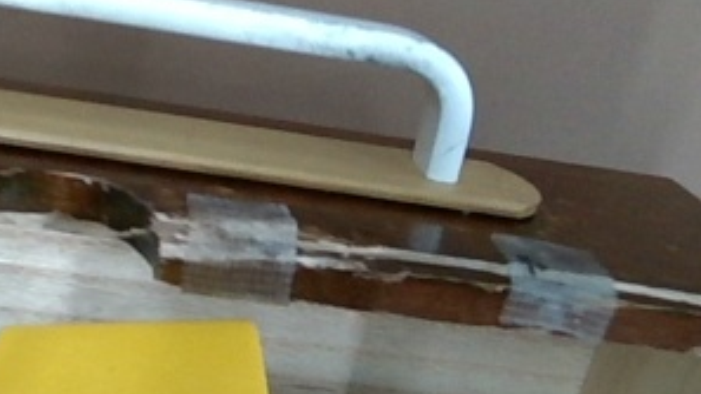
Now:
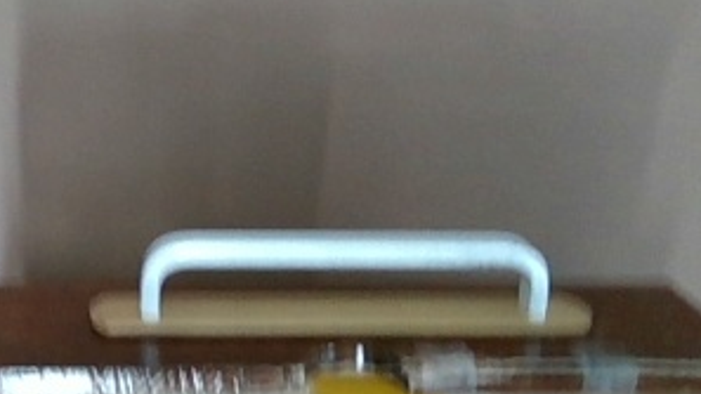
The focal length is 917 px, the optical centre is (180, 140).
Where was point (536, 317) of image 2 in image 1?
[442, 173]
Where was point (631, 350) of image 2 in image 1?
[604, 261]
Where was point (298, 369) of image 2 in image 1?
out of view
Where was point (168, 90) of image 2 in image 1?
out of view
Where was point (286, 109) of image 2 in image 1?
out of view
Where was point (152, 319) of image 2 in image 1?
out of view
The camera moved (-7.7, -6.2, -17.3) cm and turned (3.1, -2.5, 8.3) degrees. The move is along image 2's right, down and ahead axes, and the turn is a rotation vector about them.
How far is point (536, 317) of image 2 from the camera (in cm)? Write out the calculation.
Match in image 1: (442, 173)
Lens distortion: small
With the camera's turn undone = (442, 173) rotated by (-3.1, 2.5, -8.3) degrees = (492, 182)
Parallax in y = 182 - 317 = -135 px
Pixels from centre = 182 - 140 = 42 px
Depth = (focal length * move down - pixels from centre * move ahead) / parallax = (917 * (-6.2) - 42 * (-17.3)) / (-135) = (-5685.4 - (-726.6)) / (-135) = -4958.8 / (-135) = 36.7 cm
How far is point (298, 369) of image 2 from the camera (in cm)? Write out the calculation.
Match in image 1: out of view, so can't triangulate
Depth ≈ 33.5 cm
